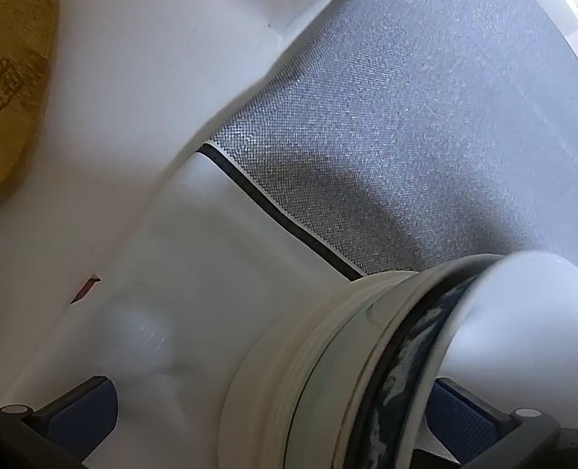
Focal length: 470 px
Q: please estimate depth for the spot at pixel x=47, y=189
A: 0.153 metres
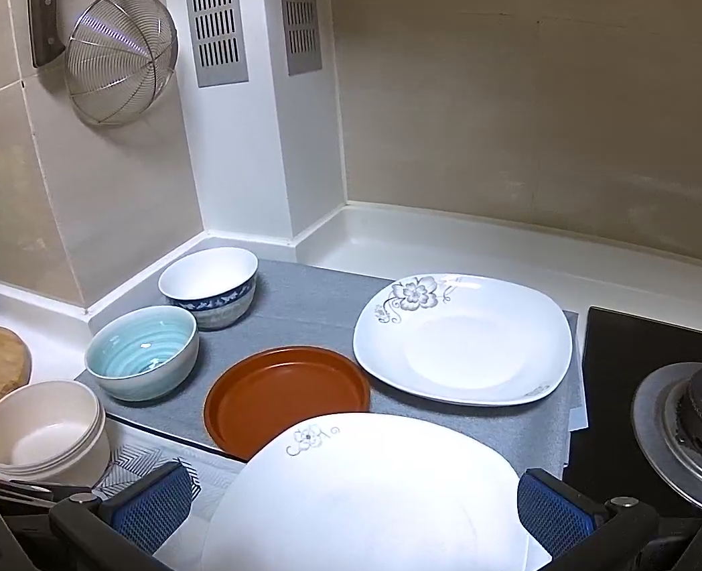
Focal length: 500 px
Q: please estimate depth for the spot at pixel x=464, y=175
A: 0.660 metres
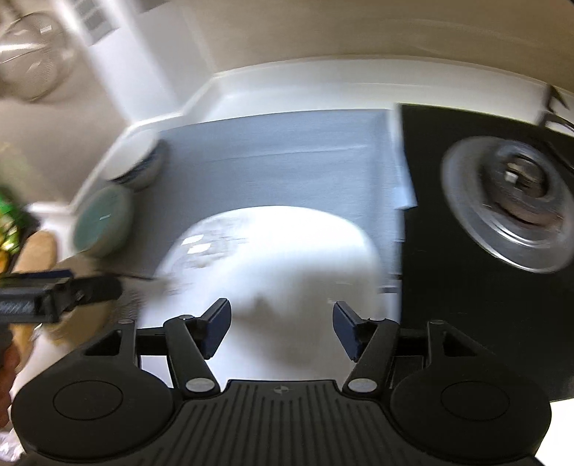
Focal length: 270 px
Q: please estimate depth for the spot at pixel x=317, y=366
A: 0.205 metres
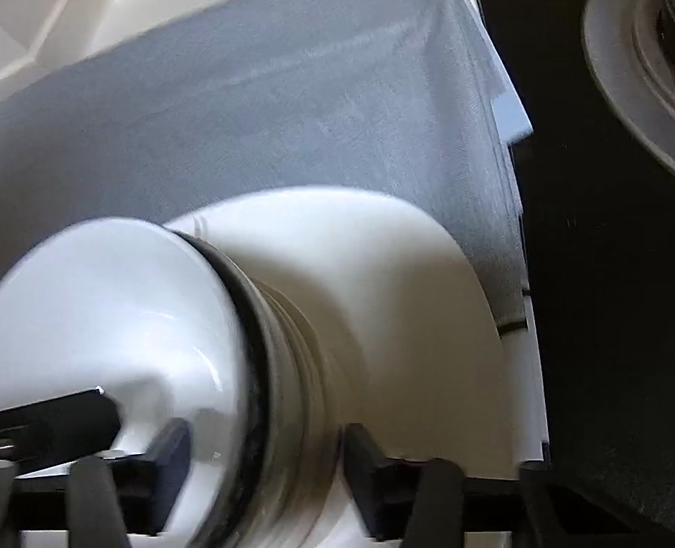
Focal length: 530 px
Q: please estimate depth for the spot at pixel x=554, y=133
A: 0.249 metres
